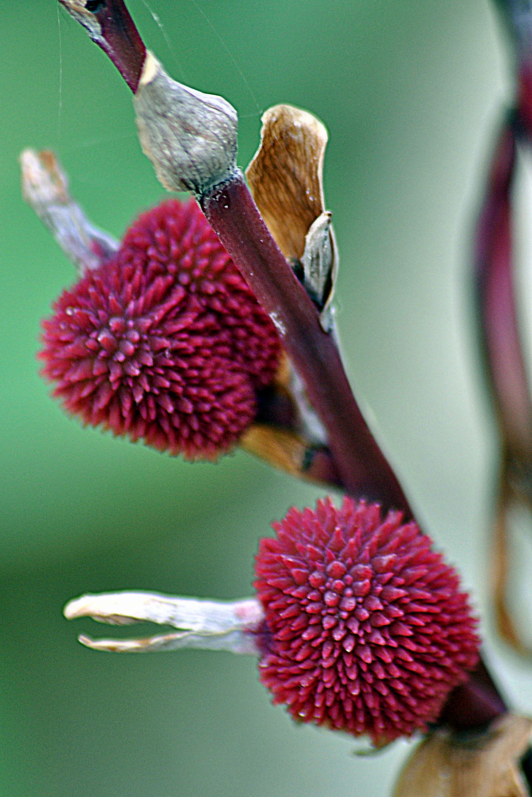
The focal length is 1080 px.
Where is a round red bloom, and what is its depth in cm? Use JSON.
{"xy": [164, 338], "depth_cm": 10.8}
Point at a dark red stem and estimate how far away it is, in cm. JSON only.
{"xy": [302, 343], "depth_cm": 10.9}
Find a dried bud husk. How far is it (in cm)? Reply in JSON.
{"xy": [297, 194], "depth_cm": 11.1}
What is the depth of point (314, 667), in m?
0.105
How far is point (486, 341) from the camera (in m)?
0.143
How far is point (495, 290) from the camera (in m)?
0.143
